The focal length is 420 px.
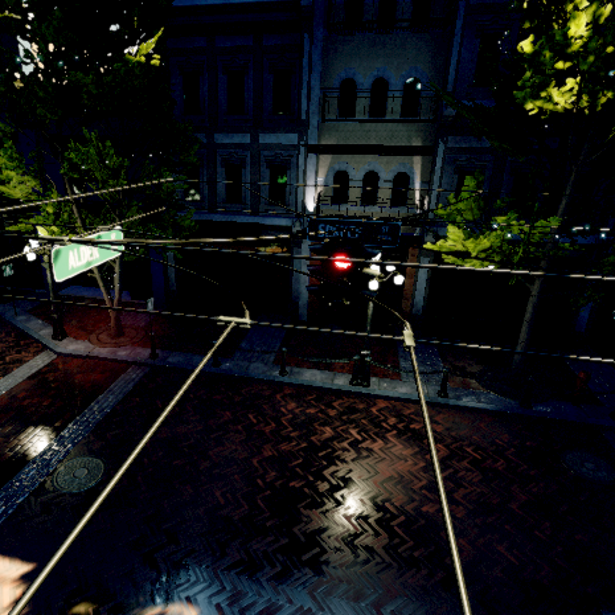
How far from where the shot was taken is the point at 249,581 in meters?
6.67

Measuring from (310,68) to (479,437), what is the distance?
454 inches

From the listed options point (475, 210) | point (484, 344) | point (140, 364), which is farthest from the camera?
point (484, 344)

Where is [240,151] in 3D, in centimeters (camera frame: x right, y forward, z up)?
(-239, 1444, 549)

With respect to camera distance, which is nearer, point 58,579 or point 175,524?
point 58,579

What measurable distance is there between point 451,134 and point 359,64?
3.59 m

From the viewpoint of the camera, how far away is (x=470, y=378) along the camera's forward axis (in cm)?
1145

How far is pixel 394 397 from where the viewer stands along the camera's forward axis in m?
11.5

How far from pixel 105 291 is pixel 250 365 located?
17.6ft

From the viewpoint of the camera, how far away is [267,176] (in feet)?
47.9

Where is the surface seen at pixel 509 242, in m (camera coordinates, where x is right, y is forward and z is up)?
(6.29, 13.98, 2.08)

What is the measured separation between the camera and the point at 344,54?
13.1 m

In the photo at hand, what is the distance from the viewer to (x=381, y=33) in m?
12.7

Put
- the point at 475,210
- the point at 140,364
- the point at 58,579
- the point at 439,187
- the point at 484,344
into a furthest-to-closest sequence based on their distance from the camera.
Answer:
the point at 484,344, the point at 439,187, the point at 140,364, the point at 475,210, the point at 58,579

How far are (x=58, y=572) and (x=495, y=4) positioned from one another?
53.6ft

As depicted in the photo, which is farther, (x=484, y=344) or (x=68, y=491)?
(x=484, y=344)

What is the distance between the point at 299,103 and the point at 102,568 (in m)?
13.1

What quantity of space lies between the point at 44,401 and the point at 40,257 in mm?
8650

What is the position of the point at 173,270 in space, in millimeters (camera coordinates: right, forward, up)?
(-5310, 16237, 1495)

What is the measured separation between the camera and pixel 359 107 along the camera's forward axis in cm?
1356

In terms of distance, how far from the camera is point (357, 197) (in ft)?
43.5

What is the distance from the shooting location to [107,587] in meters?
6.32

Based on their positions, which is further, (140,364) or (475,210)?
(140,364)
